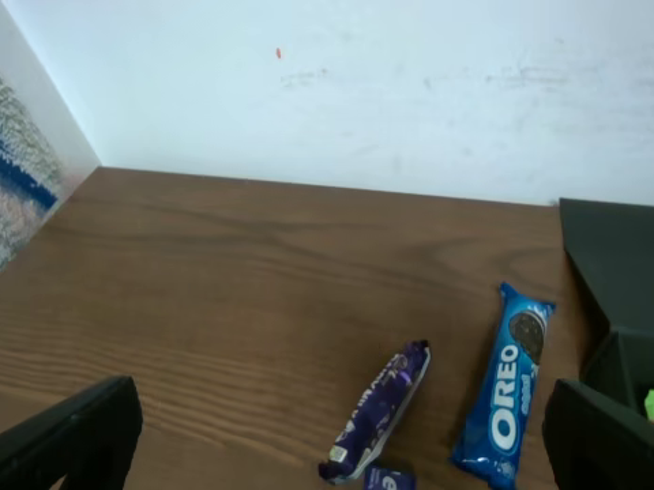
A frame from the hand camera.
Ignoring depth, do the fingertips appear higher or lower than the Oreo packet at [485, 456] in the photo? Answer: Higher.
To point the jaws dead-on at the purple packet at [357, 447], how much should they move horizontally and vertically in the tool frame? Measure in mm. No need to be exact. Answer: Right: 16mm; down: 226mm.
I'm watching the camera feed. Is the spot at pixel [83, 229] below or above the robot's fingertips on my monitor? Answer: Above.
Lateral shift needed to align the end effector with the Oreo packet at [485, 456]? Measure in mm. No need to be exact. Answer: Right: 111mm.
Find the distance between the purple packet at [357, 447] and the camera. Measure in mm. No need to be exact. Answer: 351mm.
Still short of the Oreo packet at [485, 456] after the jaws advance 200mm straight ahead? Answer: No.
